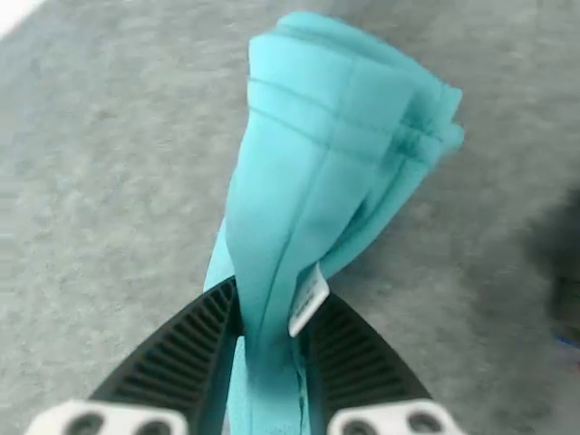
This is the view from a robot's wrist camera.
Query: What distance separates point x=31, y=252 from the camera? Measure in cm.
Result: approx. 28.3 centimetres
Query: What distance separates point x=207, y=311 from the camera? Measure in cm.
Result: approx. 10.9 centimetres
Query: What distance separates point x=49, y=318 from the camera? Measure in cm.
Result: approx. 27.7 centimetres
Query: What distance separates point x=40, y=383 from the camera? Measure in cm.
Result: approx. 27.6 centimetres
